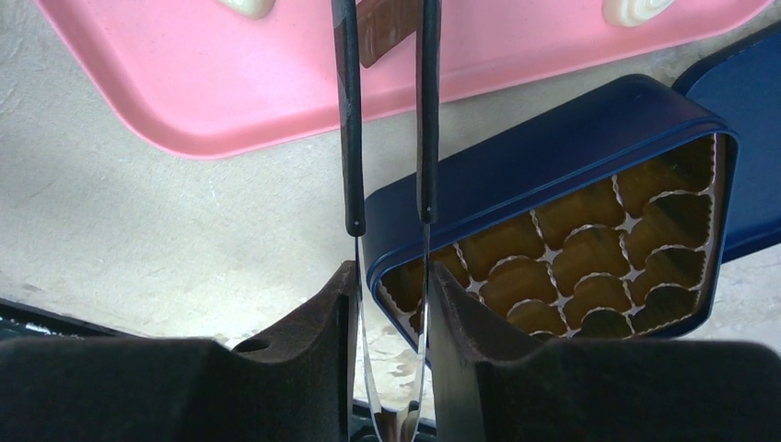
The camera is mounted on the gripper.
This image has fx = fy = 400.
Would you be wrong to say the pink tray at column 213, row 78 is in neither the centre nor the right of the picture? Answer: no
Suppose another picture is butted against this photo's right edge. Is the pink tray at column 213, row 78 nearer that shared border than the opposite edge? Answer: no
